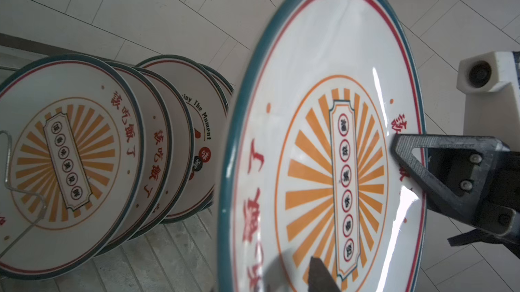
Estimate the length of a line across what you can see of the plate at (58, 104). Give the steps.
Physical size ≈ 18.2 cm
Opposite edges: (46, 57), (57, 275)
Size in pixels = √((57 − 46)² + (275 − 57)²) = 218 px
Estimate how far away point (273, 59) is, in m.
0.077
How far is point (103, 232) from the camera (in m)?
0.185
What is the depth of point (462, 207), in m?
0.177
